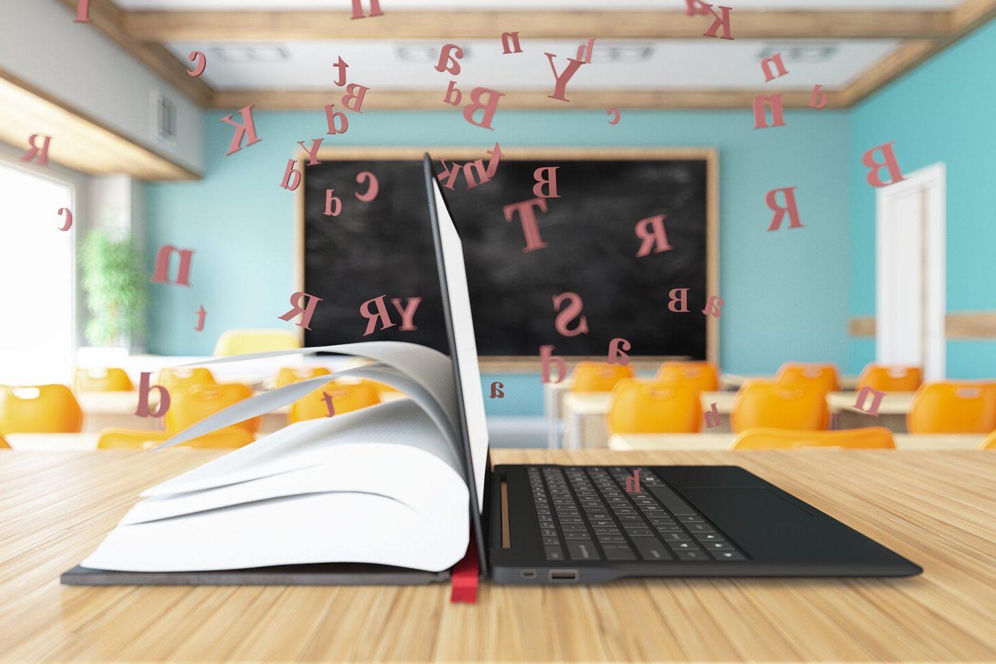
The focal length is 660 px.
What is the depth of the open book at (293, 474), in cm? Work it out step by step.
Endpoints: (91, 553), (466, 553)
Real size ≈ 24.4 cm
Size in pixels = 466 − 91 = 375 px
Distance from the camera = focal length × real size / size in pixels = 660 × 24.4 / 375 = 42.9 cm
